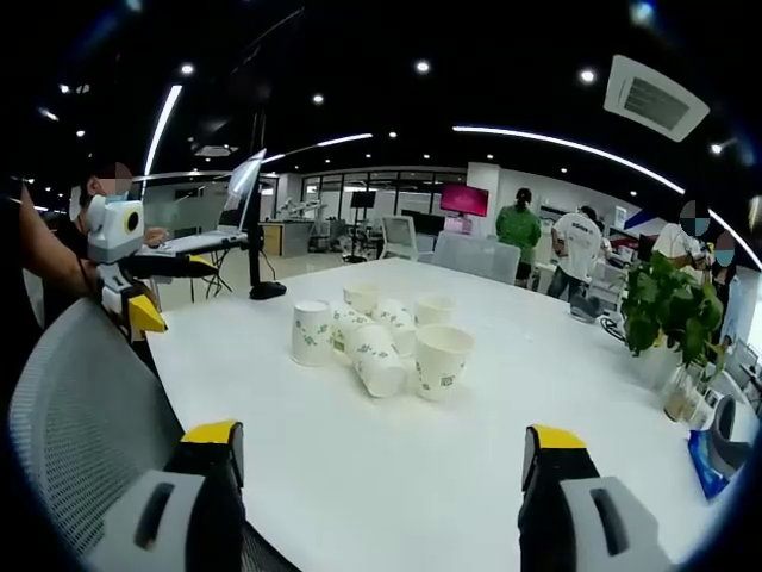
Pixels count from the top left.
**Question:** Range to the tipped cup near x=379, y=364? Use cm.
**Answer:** Along the camera's viewing axis, the tipped cup near x=379, y=364 is 29 centimetres out.

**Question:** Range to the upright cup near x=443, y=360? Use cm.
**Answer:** Along the camera's viewing axis, the upright cup near x=443, y=360 is 28 centimetres out.

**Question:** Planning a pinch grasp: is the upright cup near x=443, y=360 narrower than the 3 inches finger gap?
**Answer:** Yep.

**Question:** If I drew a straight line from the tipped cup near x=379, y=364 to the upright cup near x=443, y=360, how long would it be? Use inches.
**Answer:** Between the tipped cup near x=379, y=364 and the upright cup near x=443, y=360, the distance is 3 inches.

